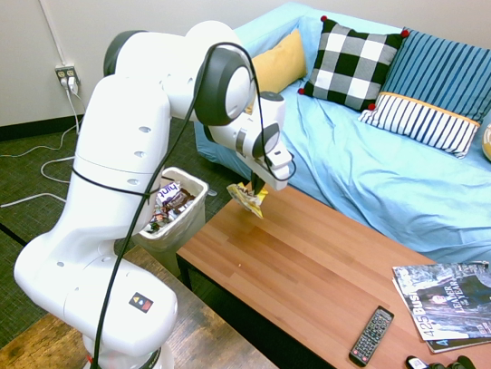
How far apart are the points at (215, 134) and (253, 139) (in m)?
0.102
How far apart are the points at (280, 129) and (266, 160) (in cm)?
10.9
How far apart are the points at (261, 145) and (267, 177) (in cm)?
18.5
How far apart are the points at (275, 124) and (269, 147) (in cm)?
5.9
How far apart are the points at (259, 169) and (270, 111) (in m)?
0.211
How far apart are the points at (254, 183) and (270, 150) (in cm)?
23.9
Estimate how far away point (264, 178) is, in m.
1.018
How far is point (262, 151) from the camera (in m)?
0.849
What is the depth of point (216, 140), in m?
0.888
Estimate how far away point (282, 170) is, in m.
0.957
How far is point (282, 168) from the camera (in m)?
0.959
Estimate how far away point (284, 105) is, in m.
0.892
